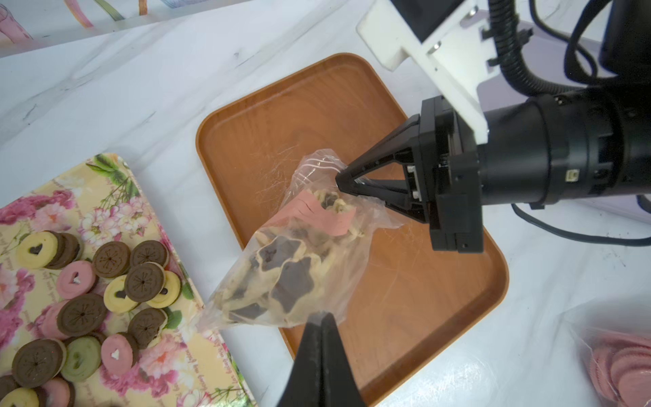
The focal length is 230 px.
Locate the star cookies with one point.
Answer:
(281,278)

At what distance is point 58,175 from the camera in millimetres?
222

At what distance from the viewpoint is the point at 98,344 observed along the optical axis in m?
0.193

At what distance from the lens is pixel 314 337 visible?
7.9 centimetres

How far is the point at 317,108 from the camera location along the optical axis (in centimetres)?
26.8

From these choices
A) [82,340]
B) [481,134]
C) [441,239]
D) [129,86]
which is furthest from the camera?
[129,86]

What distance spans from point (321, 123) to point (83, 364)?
0.966ft

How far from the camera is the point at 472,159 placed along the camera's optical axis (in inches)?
4.39

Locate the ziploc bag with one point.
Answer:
[298,246]

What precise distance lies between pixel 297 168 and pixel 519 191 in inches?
7.29

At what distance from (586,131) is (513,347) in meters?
0.208

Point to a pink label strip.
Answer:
(316, 215)

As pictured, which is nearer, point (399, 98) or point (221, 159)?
point (221, 159)

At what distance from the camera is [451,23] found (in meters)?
0.098

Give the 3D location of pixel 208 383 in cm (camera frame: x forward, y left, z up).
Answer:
(19.8, 9.9, -15.0)

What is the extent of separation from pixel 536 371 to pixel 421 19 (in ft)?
0.992

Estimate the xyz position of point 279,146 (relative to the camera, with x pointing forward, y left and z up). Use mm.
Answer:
(253, 47, 54)

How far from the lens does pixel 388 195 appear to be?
0.605ft

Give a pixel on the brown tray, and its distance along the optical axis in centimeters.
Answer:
(422, 298), 22.5 centimeters

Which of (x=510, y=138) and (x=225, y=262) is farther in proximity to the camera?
(x=225, y=262)

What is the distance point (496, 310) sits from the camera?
0.749ft

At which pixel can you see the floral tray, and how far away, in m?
(106, 182), 0.232 m
